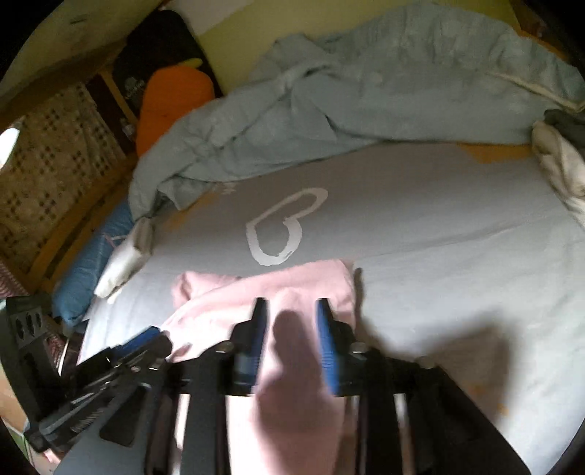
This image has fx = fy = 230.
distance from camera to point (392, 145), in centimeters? about 30.1 centimeters
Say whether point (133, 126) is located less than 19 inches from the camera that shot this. no
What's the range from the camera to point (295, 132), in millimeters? about 372 millimeters
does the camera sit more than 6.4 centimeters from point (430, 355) yes
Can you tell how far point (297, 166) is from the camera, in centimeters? about 39.4 centimeters
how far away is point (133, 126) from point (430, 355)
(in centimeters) about 140.7 centimeters
